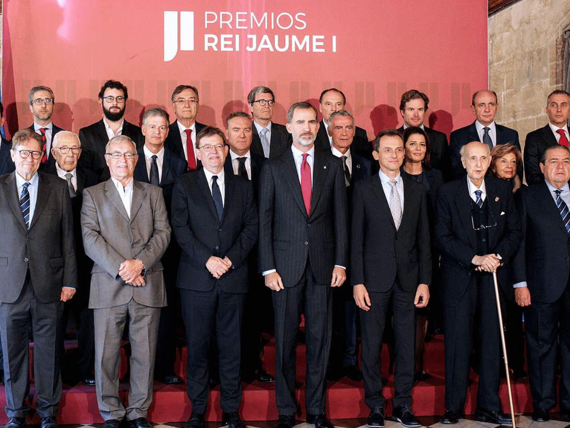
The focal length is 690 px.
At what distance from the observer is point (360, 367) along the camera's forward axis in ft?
14.3

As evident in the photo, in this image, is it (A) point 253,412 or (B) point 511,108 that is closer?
(A) point 253,412

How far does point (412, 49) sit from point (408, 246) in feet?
8.12

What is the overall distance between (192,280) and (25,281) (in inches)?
34.0

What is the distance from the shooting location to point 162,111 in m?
4.04

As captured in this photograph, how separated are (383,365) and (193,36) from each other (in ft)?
9.59

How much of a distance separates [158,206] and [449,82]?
3042 mm

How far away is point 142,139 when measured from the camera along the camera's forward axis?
4.42m

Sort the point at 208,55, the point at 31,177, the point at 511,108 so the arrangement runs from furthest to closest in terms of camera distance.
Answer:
the point at 511,108 → the point at 208,55 → the point at 31,177

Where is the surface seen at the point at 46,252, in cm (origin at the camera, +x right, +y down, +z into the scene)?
(-124, 20, 351)

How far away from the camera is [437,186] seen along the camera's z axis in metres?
4.14

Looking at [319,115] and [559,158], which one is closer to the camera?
[559,158]

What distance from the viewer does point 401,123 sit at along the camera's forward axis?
566 centimetres

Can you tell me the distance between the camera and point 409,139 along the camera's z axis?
4147 millimetres

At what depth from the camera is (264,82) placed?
551 cm

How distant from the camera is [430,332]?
4800mm

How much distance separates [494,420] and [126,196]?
2.37 m

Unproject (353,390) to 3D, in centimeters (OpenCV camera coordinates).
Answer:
(39, 101, 398)

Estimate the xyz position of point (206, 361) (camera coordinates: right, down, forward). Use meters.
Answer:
(-0.42, 0.79, 3.70)

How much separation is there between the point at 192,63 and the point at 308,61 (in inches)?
37.0

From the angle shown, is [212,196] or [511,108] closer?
[212,196]

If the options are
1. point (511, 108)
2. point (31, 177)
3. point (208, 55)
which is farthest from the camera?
point (511, 108)

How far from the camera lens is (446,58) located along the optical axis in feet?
18.6
